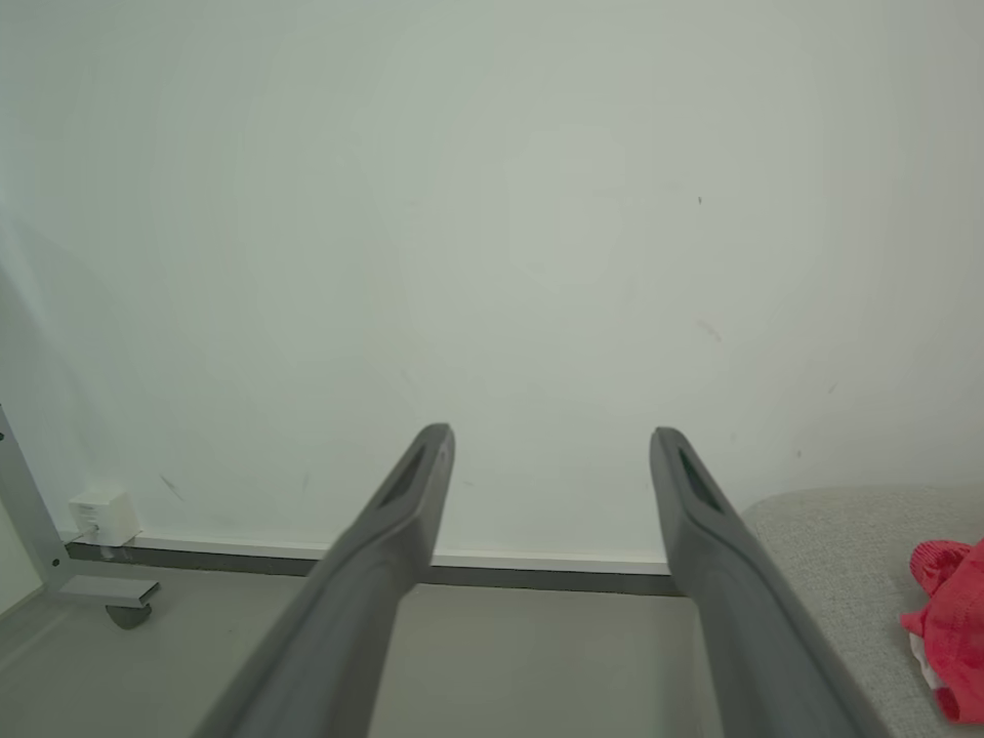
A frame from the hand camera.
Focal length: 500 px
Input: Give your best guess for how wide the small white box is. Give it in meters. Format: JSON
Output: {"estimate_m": 0.098}
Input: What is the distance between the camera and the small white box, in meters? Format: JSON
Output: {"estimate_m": 0.836}
